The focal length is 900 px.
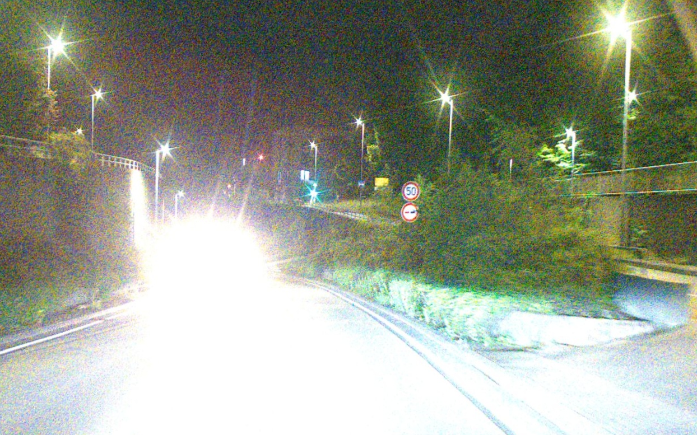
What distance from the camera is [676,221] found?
30087 mm

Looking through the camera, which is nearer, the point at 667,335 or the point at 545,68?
the point at 667,335

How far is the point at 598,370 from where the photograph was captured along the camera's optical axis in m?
10.6

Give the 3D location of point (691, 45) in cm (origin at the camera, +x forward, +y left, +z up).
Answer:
(2459, -928, 444)

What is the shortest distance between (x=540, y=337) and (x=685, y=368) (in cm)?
404

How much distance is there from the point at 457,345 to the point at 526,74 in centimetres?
4319

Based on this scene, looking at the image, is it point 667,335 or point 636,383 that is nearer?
point 636,383

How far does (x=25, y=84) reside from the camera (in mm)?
46943

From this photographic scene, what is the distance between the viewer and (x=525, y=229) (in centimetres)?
1785

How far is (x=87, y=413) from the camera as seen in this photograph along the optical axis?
8873mm

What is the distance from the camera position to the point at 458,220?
63.0 ft

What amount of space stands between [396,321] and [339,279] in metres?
23.2

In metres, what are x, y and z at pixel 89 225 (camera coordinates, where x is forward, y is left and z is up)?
(27.10, 7.71, -0.25)

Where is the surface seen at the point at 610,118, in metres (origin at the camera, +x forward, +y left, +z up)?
(57.37, -16.62, 5.94)

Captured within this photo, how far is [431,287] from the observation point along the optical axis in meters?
20.8

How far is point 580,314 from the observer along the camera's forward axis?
13512 mm

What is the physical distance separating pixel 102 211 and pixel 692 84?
2787 cm

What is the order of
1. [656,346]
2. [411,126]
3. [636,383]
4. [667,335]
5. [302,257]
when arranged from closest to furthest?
[636,383] → [656,346] → [667,335] → [302,257] → [411,126]

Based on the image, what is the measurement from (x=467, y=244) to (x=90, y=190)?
42.8 ft

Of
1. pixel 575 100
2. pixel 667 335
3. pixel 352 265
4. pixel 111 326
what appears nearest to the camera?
pixel 667 335

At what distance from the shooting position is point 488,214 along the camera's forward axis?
19.2 metres

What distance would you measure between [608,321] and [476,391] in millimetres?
3901

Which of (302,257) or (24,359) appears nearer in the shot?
(24,359)
